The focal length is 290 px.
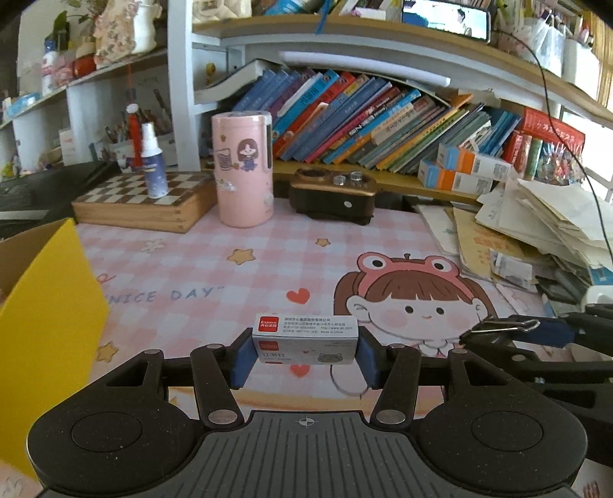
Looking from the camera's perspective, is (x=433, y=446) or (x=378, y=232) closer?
(x=433, y=446)

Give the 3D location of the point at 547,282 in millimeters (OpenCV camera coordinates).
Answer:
(352, 27, 312)

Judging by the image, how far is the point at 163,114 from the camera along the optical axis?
1.941 ft

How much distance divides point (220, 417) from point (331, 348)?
0.259 feet

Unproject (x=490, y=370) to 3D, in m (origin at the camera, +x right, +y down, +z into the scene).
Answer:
(0.058, 0.034, 0.073)

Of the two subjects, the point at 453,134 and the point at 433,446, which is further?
the point at 453,134

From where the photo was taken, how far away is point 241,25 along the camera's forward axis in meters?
0.332

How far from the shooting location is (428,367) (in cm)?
8.7

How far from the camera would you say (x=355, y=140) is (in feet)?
1.640

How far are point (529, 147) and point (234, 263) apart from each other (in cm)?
64.9

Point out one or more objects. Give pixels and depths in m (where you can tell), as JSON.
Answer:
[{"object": "spray bottle", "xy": [153, 161], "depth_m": 0.350}, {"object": "small grey-and-white staple box", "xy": [304, 339], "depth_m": 0.129}, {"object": "wooden chessboard box", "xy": [145, 203], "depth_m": 0.374}, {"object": "pink checked mat", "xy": [215, 264], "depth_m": 0.335}, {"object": "yellow cardboard box", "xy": [49, 307]}, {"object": "binder clip", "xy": [498, 331], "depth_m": 0.142}]

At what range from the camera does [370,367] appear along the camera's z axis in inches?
4.11

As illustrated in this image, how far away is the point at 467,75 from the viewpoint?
1.446 feet

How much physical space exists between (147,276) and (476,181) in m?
0.556

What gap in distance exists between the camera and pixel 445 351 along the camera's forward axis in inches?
9.44

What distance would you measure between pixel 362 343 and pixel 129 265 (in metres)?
0.334

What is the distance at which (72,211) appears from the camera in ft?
1.342
